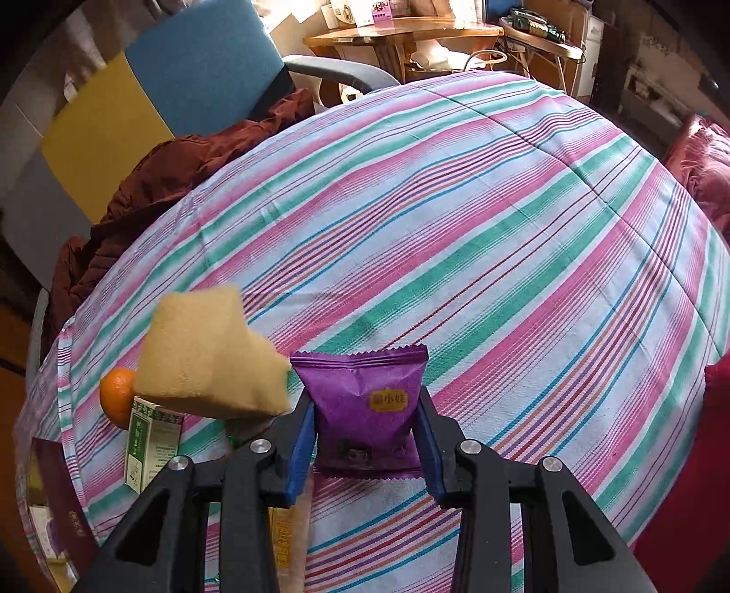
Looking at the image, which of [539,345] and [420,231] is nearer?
[539,345]

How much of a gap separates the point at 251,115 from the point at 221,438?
2.712 feet

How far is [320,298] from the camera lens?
179 millimetres

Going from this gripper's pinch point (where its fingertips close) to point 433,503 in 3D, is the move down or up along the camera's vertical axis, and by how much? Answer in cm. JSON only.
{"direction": "down", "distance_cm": 5.7}

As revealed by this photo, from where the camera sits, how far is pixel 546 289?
0.15m

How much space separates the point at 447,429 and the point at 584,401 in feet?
0.34

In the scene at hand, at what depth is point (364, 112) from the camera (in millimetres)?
269

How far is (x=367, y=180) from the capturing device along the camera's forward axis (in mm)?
215

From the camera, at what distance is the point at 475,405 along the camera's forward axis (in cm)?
13.5

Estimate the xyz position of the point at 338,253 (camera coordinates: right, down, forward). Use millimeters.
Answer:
(-17, -45, 190)

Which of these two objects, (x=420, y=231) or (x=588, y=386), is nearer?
(x=588, y=386)

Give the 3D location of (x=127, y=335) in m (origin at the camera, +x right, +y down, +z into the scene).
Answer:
(-0.240, 0.016, 0.209)

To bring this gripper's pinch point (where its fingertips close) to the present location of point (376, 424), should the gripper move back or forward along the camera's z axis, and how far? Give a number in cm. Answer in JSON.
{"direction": "back", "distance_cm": 3.2}

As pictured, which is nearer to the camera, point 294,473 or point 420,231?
point 294,473

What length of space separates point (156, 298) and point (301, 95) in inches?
16.61

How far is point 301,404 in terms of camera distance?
0.331 ft

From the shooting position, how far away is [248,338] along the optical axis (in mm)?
127

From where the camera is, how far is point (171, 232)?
0.827 feet

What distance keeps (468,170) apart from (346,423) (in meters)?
0.21

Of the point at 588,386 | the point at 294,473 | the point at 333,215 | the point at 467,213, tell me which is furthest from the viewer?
the point at 333,215

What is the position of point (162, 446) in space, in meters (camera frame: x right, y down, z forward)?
(-0.139, 0.088, 0.143)

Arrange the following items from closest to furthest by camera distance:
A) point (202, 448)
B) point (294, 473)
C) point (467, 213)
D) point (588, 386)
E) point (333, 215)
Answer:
point (294, 473), point (588, 386), point (202, 448), point (467, 213), point (333, 215)

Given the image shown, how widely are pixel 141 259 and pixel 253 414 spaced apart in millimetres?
263

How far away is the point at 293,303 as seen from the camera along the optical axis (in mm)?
182

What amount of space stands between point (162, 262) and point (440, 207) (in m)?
0.27

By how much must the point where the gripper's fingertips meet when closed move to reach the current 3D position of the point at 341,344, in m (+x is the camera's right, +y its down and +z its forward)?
(-0.014, -0.022, 0.036)

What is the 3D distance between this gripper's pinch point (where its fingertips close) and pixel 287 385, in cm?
5.6
